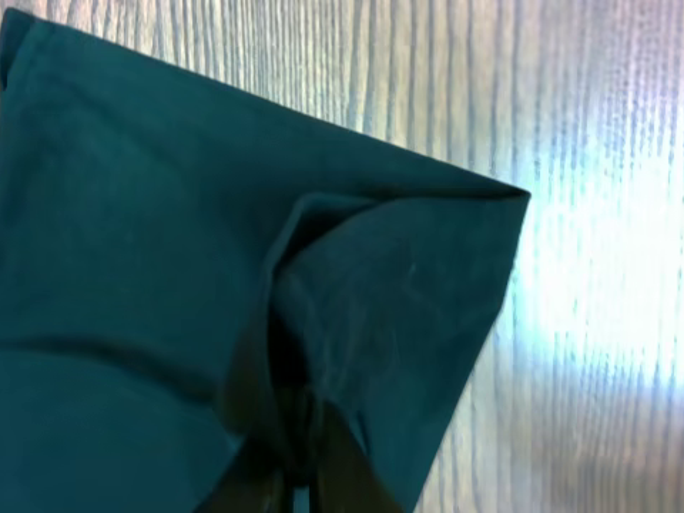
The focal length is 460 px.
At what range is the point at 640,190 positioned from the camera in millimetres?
231

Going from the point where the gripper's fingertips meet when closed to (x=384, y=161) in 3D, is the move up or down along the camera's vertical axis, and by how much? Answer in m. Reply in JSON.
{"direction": "up", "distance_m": 0.080}

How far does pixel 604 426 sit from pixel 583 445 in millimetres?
14

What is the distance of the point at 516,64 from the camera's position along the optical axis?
22.1cm

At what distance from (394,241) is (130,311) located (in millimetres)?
142

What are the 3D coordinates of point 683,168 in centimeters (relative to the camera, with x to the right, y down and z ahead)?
(15.9, -4.1, 23.0)

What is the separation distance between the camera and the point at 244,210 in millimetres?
229

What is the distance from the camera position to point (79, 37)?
8.49 inches

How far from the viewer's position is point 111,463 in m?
0.248

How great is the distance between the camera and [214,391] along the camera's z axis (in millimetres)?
241

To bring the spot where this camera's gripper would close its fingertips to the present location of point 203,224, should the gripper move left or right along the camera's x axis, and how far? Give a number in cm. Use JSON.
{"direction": "left", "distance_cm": 6.2}

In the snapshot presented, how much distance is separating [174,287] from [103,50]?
123 mm

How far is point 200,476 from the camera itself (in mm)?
248

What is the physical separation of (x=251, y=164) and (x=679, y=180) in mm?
203

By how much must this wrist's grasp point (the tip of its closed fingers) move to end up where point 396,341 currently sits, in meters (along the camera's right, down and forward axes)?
(0.036, 0.008, 0.143)

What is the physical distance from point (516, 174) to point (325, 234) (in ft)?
0.315

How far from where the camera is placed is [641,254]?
236mm

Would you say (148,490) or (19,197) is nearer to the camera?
(19,197)

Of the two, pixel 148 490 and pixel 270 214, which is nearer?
pixel 270 214

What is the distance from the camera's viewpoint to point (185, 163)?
0.740 feet

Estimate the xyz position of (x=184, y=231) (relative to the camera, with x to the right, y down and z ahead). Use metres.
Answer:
(-0.081, -0.013, 0.230)

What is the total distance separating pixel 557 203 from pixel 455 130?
0.061 m

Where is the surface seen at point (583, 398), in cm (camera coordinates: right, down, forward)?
(12.3, 7.3, 24.8)

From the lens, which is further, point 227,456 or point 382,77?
point 227,456

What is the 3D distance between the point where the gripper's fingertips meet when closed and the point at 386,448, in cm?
17.0
